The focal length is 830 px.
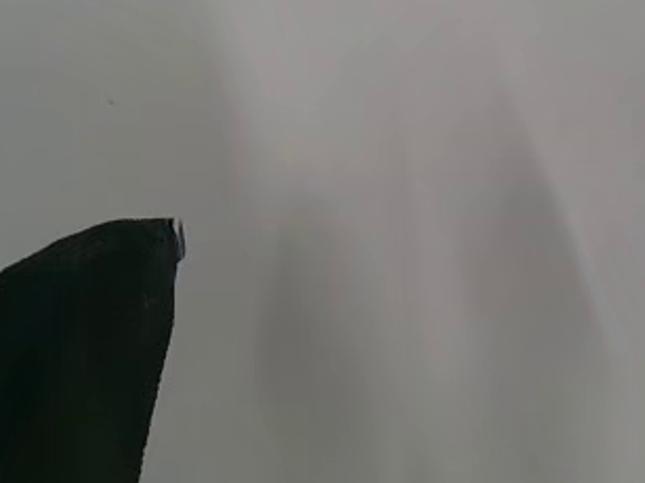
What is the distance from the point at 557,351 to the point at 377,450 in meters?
0.039

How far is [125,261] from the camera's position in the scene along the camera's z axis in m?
0.088

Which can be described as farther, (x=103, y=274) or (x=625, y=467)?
(x=625, y=467)

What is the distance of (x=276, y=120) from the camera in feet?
0.586

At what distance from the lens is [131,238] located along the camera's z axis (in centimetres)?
9.2

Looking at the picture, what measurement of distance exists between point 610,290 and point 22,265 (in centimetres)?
11.5

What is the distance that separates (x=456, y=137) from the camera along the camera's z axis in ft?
0.582

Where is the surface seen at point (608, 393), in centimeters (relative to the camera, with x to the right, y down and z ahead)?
(5.2, 2.8, 14.9)

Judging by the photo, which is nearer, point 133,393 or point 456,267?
point 133,393

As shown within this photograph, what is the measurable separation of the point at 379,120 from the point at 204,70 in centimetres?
3.8

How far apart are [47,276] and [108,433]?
1.6cm

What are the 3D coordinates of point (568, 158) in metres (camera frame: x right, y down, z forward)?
(0.054, -0.018, 0.176)

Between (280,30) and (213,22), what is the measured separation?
15 millimetres

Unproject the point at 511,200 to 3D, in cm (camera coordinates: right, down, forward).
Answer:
(4.0, -0.9, 17.0)

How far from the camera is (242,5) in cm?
18.7

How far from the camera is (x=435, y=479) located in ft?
0.462

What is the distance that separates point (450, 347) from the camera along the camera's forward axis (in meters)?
0.154

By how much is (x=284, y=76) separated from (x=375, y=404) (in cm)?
7.4

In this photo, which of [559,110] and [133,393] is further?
[559,110]

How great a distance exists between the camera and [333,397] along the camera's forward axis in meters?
0.147

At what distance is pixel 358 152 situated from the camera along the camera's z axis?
0.574 feet
